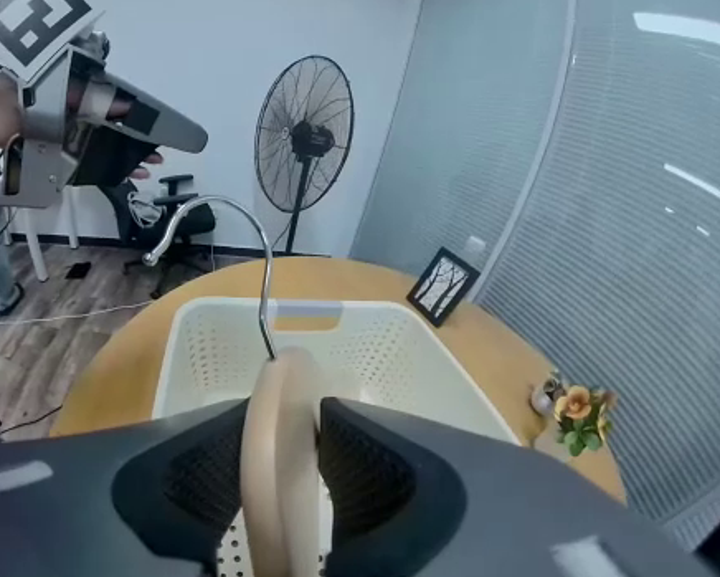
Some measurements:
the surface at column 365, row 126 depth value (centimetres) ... 153
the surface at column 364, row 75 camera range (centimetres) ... 136
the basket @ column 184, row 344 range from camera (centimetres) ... 17
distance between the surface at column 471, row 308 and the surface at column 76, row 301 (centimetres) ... 194
